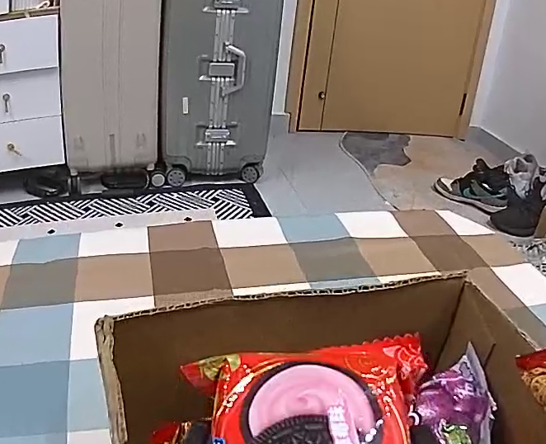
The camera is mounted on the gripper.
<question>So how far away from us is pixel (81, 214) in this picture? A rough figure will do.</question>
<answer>143 centimeters.</answer>
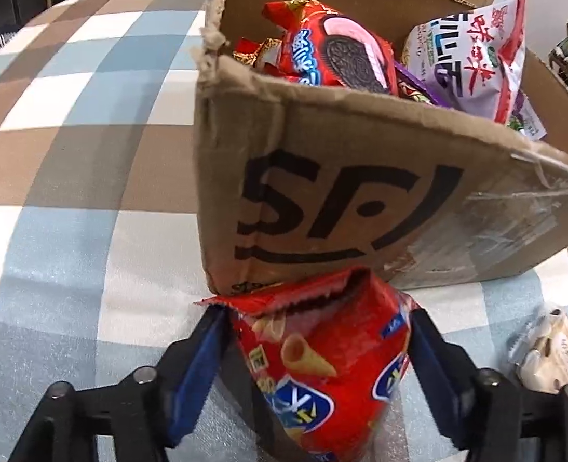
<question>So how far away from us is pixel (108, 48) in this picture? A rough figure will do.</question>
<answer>22 centimeters.</answer>
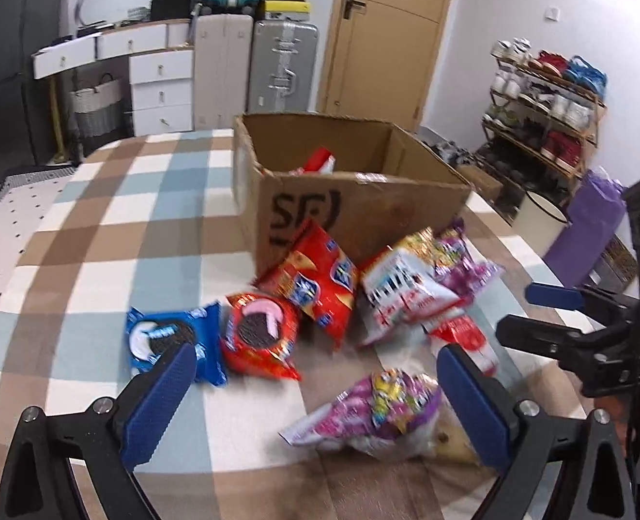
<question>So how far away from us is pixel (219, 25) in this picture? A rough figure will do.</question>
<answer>108 centimeters.</answer>
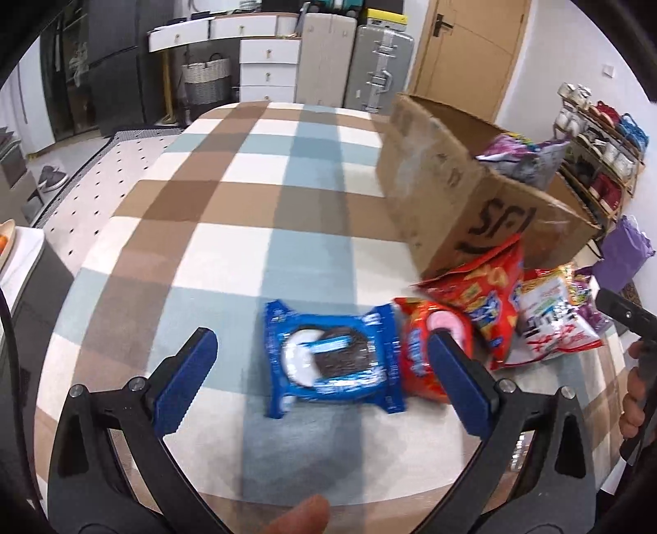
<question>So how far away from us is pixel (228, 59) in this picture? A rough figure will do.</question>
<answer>117 centimeters.</answer>
